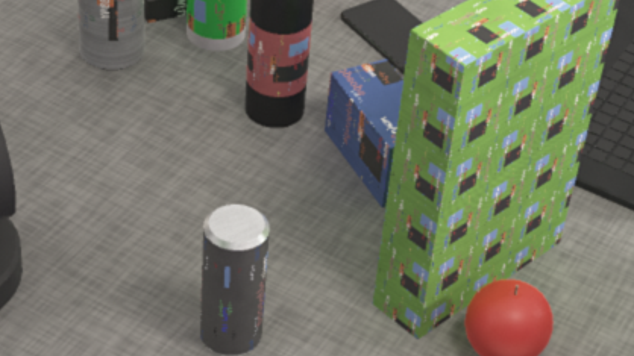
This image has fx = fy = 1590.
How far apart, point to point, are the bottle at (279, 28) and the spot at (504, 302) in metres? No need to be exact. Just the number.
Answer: 0.4
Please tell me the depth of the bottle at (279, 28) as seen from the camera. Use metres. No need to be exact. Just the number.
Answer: 1.5
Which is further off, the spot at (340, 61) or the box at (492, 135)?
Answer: spot at (340, 61)
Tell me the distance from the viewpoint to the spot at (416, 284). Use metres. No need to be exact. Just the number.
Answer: 1.3
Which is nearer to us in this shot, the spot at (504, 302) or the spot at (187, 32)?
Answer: spot at (504, 302)
